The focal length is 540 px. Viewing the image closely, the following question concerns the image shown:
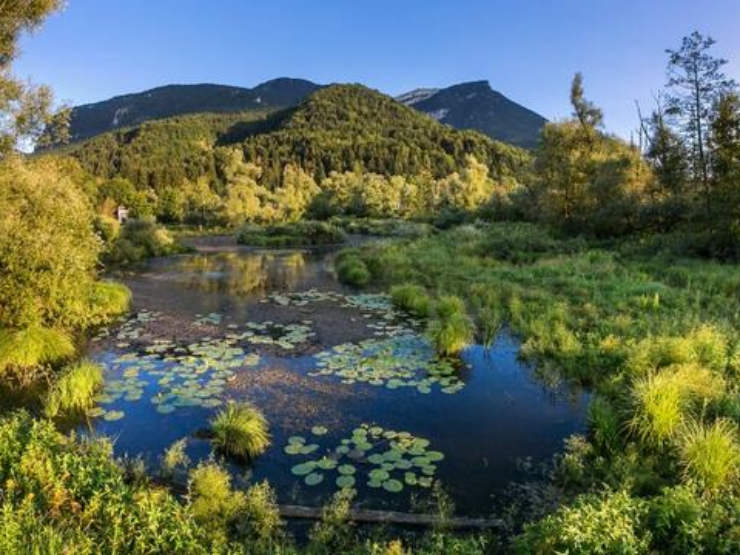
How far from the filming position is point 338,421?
973cm

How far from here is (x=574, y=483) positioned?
770 cm

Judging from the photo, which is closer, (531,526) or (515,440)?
(531,526)

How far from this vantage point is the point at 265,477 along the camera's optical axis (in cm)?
794

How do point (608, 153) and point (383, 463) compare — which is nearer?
point (383, 463)

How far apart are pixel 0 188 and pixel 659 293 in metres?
19.4

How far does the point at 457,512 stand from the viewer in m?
7.10

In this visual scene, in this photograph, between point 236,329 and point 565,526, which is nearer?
point 565,526

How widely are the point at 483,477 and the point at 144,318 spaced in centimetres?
1409

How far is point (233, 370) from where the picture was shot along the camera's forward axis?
41.2ft

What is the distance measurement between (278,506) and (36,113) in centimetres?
1426

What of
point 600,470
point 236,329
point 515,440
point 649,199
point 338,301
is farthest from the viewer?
point 649,199

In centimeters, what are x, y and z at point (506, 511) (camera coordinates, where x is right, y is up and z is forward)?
(179, -307, 709)

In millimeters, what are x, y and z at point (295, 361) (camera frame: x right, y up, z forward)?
(-1861, -2090, 13388)

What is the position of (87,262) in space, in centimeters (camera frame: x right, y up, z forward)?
(-810, 42, 1537)

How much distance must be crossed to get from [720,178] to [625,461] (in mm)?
25624

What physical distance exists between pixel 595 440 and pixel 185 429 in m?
6.95

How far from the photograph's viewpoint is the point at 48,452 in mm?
7046

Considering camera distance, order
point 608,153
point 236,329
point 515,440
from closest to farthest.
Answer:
1. point 515,440
2. point 236,329
3. point 608,153

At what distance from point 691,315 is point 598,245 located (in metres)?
19.9

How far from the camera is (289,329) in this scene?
16673mm

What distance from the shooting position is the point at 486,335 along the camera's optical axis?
49.7 feet

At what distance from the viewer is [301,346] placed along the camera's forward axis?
1478 cm
